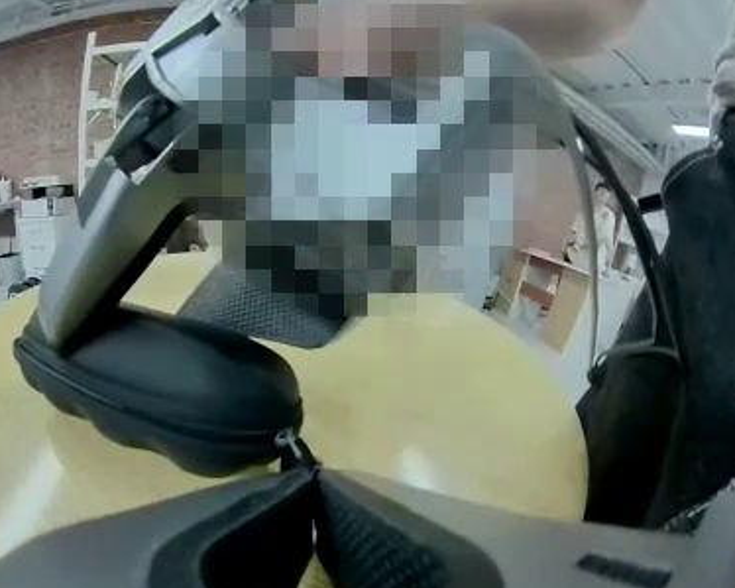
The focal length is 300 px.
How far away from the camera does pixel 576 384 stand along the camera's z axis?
1.97 m

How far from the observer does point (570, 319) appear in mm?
2445

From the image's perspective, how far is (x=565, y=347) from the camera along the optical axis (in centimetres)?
247.0

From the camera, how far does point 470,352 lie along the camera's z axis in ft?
0.94

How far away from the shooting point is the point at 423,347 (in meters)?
0.28

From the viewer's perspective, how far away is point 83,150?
1384 mm

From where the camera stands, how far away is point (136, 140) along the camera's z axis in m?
0.08

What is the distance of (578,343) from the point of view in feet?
7.73
